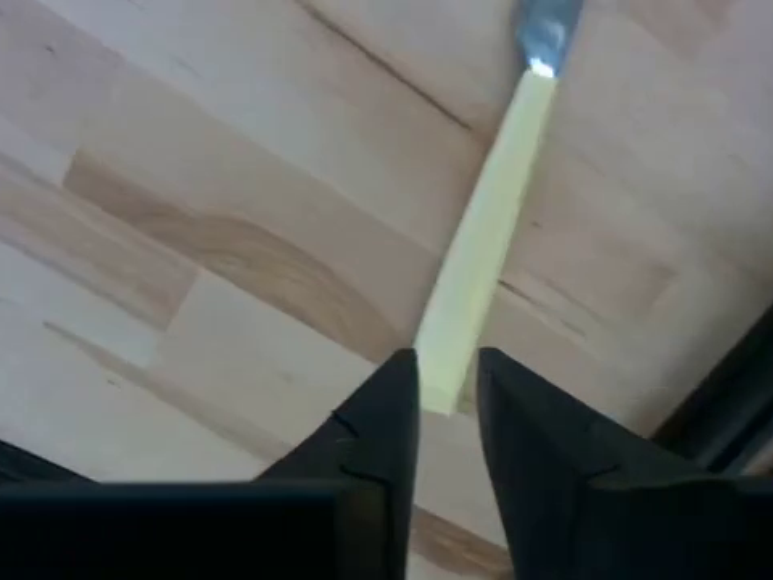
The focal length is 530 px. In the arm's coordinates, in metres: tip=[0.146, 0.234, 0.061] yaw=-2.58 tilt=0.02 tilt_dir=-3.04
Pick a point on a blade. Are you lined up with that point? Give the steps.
Blade: at (549, 33)
Where the gripper would land: (436, 274)
Error right in the image ~ 0.030 m
Error up in the image ~ 0.071 m
Image right, in the arm's axes = (cos(yaw), sin(yaw)) = (cos(-2.58), sin(-2.58)) = (-0.846, -0.533)
Image up, in the arm's axes = (-sin(yaw), cos(yaw)) = (0.533, -0.846)
Move = error right * image right + error up * image up = 0.030 * (-0.846, -0.533) + 0.071 * (0.533, -0.846) = (0.012, -0.076) m
New position = tip + move = (0.146, 0.234) + (0.012, -0.076) = (0.158, 0.158) m
Length of the move = sqrt(0.012**2 + (-0.076)**2) = 0.077 m
Lined up (within 0.02 m)? 0.077 >= 0.02, so no
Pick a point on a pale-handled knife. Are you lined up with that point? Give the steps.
Pale-handled knife: at (491, 210)
Where the gripper would land: (436, 274)
Error right in the image ~ 0.016 m
Error up in the image ~ 0.022 m
Image right, in the arm's axes = (cos(yaw), sin(yaw)) = (cos(-2.58), sin(-2.58)) = (-0.846, -0.533)
Image up, in the arm's axes = (-sin(yaw), cos(yaw)) = (0.533, -0.846)
Move = error right * image right + error up * image up = 0.016 * (-0.846, -0.533) + 0.022 * (0.533, -0.846) = (-0.002, -0.027) m
New position = tip + move = (0.146, 0.234) + (-0.002, -0.027) = (0.144, 0.207) m
Length of the move = sqrt((-0.002)**2 + (-0.027)**2) = 0.027 m
Lined up (within 0.02 m)? 0.027 >= 0.02, so no
